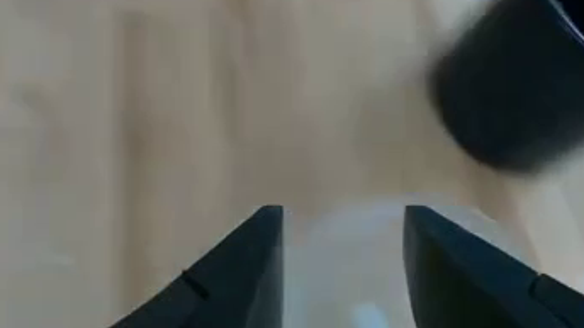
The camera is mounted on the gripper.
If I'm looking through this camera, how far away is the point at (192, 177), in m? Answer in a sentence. The point at (192, 177) is at a depth of 0.223 m.
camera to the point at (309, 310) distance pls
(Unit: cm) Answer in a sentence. From the viewpoint of this photo, the point at (309, 310) is 21.4 cm away.
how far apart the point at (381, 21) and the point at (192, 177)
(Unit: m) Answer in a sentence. In the real scene, the point at (381, 21) and the point at (192, 177) are separated by 0.144 m, point to point.
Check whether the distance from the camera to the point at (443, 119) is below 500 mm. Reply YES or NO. YES
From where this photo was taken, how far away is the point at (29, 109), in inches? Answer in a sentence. The point at (29, 109) is at a depth of 8.4 in.
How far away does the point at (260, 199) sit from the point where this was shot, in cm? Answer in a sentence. The point at (260, 199) appears at a camera distance of 22.8 cm.
